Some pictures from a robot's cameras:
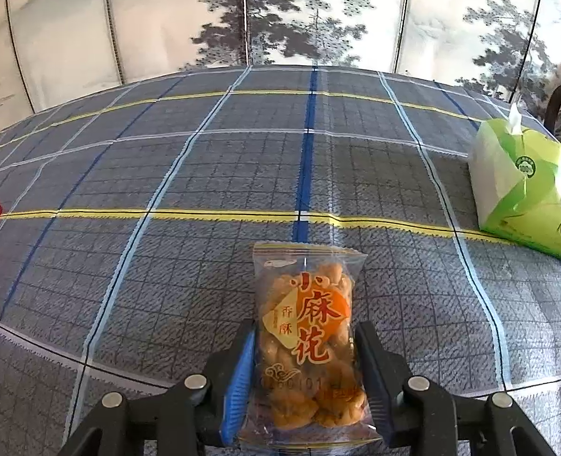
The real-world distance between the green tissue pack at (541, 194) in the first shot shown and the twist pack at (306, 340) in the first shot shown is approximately 16.6 centimeters.
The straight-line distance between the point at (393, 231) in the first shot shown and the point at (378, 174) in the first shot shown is 5.8 centimeters.
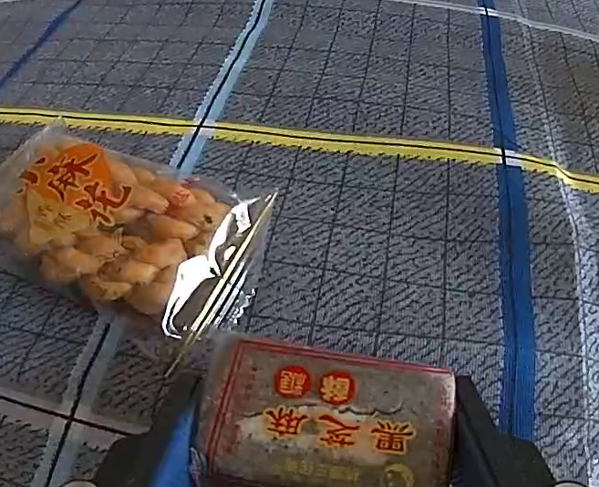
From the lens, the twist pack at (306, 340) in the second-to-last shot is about 9.7 centimeters away.
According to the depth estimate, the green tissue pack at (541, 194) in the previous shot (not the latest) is 12.3 centimeters from the camera.
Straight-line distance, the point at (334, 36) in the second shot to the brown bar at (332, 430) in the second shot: 17.5 centimeters.
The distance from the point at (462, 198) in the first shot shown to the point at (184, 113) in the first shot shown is 28.4 centimeters.
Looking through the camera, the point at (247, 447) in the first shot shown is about 8.6 centimeters away.
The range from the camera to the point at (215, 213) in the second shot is 14.2 centimeters.
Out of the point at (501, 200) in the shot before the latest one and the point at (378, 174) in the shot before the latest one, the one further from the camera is the point at (378, 174) in the shot before the latest one.
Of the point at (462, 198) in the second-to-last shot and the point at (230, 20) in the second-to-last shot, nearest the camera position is the point at (462, 198) in the second-to-last shot.
